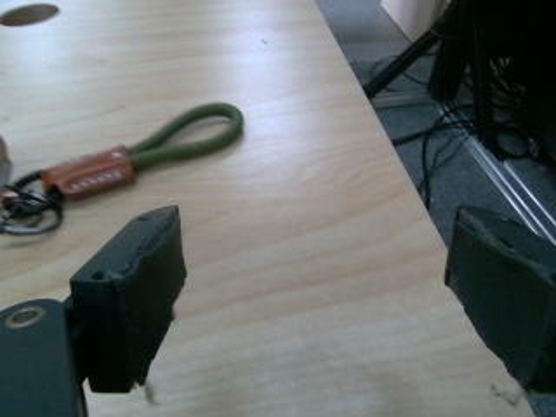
[request] Tell me which of the spot at (266, 212) and the spot at (343, 360) is more distant from the lens.
[reply] spot at (266, 212)
[request] Which has the larger distance to the camera, the spot at (416, 129) or the spot at (273, 398)?
[reply] spot at (416, 129)
[request] From where this photo was taken, how far away is the spot at (4, 320)? (in inches)
[reply] 2.4
[request] Order the spot at (165, 270) and the spot at (383, 397) by distance to the camera: which is closest?
[reply] spot at (165, 270)
